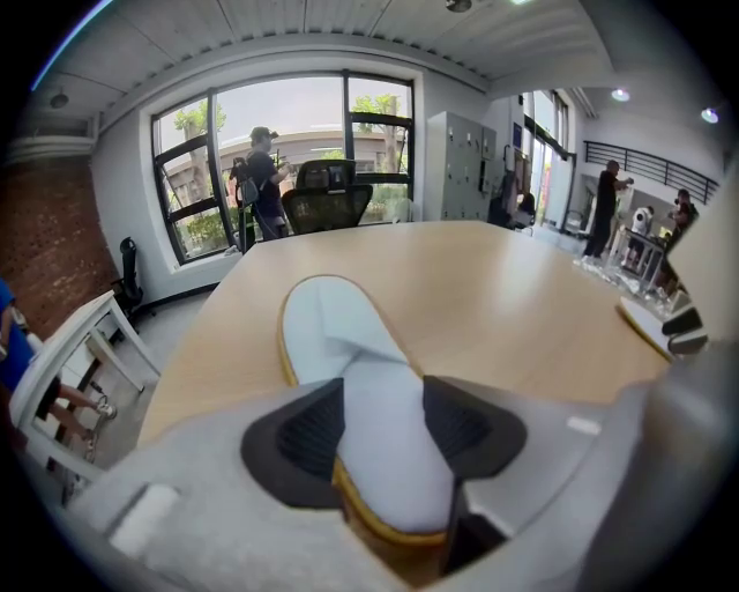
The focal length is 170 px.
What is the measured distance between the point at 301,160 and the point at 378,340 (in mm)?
2492

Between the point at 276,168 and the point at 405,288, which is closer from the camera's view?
the point at 405,288

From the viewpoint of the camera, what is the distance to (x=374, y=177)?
2088 millimetres

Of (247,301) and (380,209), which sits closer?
(247,301)

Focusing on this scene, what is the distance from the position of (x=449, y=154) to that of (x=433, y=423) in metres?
2.302

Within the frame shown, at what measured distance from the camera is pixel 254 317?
0.185 metres

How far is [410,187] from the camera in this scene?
7.442 ft

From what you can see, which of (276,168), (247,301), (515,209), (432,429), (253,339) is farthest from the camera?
(515,209)

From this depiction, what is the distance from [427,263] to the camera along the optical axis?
309 millimetres

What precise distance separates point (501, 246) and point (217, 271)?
2.615 m

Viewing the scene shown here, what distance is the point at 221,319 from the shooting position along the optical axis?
18.0 centimetres

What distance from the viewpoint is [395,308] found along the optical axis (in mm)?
196

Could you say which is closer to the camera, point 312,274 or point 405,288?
point 405,288

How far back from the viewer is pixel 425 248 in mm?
385

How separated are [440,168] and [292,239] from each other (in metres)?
1.980

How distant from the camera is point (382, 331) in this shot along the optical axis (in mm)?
130

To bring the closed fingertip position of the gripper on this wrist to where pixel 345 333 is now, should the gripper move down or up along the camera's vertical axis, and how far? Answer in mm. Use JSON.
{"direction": "up", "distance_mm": 22}

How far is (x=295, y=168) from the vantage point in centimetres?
174.2

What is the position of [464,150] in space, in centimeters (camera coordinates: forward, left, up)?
(153.7, -101.4, 164.3)

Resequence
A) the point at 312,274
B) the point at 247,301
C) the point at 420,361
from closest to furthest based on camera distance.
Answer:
1. the point at 420,361
2. the point at 247,301
3. the point at 312,274

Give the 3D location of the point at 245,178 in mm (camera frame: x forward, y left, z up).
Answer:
(1050, 1076, 929)

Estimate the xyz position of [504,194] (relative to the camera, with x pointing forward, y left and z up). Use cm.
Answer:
(219.0, -204.4, 157.5)

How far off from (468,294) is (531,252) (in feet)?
1.200

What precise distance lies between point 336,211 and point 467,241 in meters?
0.743

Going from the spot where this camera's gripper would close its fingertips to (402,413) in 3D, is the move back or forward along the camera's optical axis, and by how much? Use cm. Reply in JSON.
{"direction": "back", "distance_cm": 2.1}

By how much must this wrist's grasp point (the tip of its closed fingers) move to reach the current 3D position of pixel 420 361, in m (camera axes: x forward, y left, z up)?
(0.024, -0.028, -0.003)

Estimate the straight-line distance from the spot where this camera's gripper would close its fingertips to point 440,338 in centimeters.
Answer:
6.8
